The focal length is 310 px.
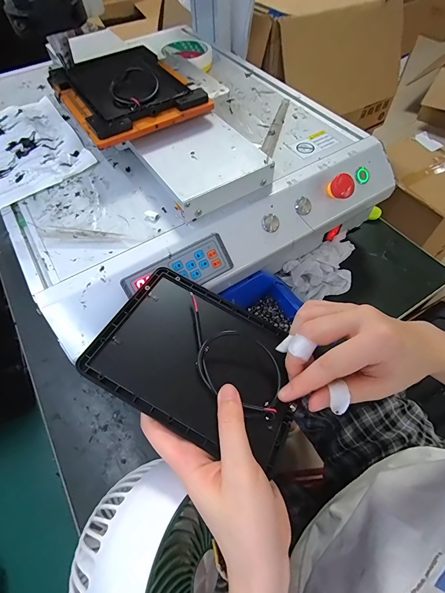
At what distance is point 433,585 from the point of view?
0.776ft

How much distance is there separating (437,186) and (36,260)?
1480mm

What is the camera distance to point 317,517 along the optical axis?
17.48 inches

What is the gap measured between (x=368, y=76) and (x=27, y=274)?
3.446ft

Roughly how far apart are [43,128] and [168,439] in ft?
1.529

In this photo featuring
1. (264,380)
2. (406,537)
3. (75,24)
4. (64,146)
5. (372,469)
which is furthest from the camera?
(372,469)

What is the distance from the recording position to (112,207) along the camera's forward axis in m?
0.354

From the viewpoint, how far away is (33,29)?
0.328 m

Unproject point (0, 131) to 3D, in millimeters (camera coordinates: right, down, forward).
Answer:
(-316, -234, 436)

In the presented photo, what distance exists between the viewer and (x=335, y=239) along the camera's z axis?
45.1 centimetres

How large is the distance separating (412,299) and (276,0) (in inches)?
46.88

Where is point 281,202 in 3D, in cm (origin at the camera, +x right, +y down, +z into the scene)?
(6.9, -11.1, 36.0)

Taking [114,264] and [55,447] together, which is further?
[55,447]

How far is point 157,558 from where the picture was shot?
0.623 feet

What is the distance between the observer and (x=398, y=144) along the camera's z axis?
4.294 feet

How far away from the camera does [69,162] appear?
39.4cm

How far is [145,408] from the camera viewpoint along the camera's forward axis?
219mm

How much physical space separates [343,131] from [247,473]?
1.436 feet

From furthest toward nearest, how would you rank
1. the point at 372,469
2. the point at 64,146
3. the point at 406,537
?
the point at 372,469
the point at 64,146
the point at 406,537

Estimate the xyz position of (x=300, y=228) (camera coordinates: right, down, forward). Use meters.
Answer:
(0.094, -0.082, 0.369)

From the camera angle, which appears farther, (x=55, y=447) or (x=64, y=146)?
(x=64, y=146)

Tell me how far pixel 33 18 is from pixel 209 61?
0.977 feet
